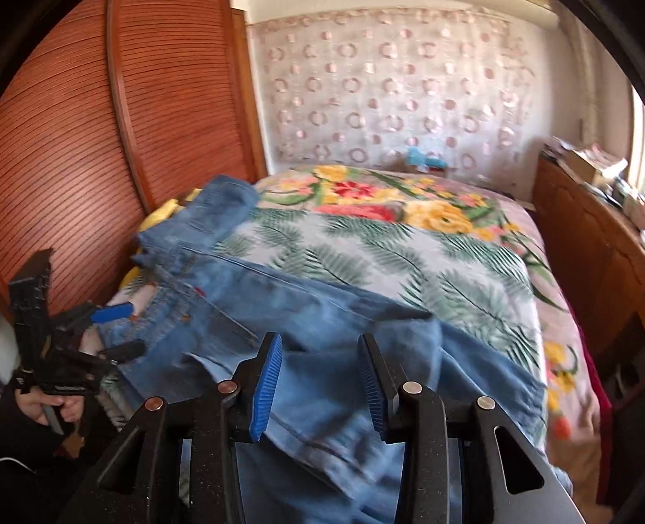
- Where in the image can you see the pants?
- (321, 324)
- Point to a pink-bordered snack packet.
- This image doesn't seem to have a pink-bordered snack packet in it.
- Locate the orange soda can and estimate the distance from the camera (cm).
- I can't tell, because I don't see any orange soda can.
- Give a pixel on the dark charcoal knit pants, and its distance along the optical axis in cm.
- No dark charcoal knit pants in view, so I can't say.
